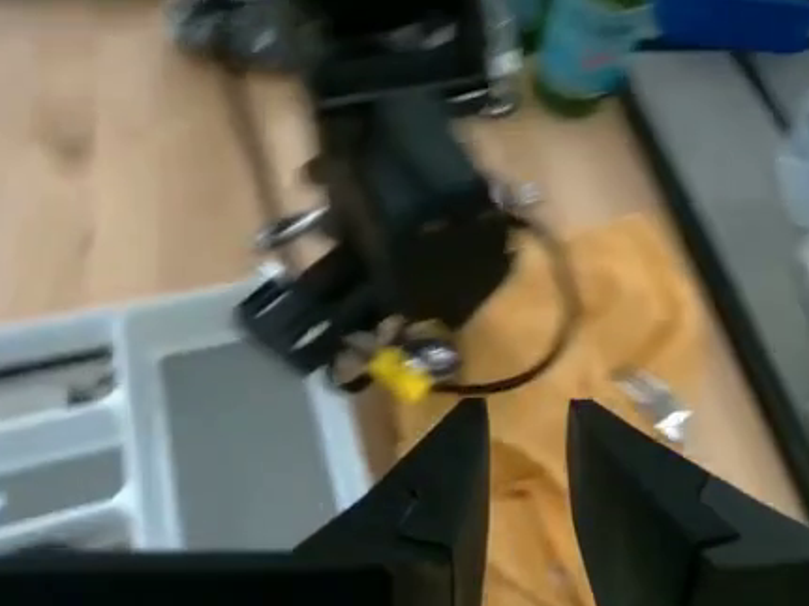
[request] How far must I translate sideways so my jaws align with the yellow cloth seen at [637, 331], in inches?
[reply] Close to 4.7 in right.
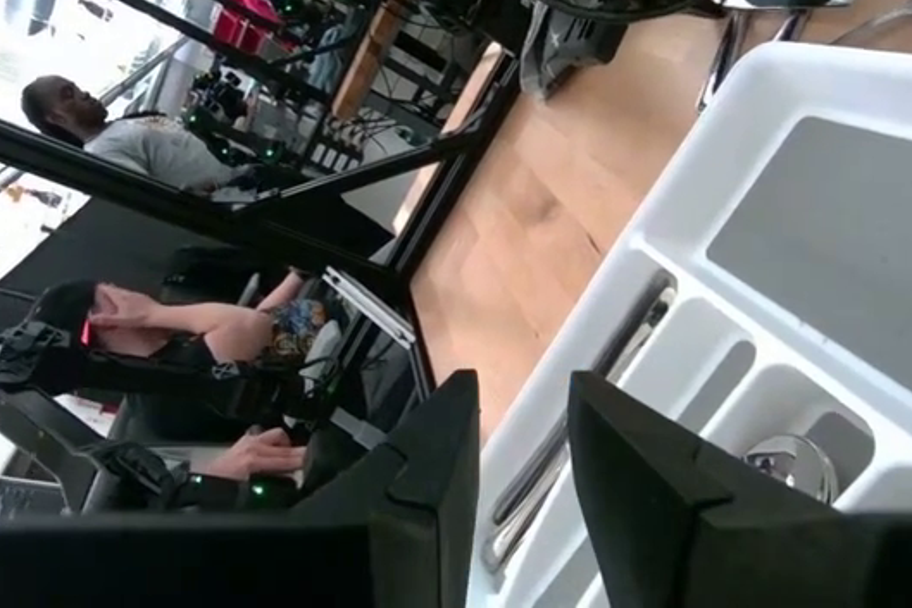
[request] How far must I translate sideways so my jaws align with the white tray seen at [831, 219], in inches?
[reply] Close to 6.7 in right.
